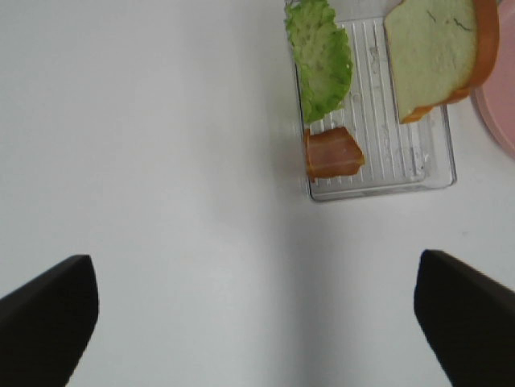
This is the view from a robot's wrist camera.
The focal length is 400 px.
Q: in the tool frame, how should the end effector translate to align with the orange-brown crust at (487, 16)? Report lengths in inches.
6.3 inches right and 3.0 inches up to line up with the orange-brown crust at (487, 16).

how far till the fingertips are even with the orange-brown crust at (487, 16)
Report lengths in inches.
It's 7.5 inches.

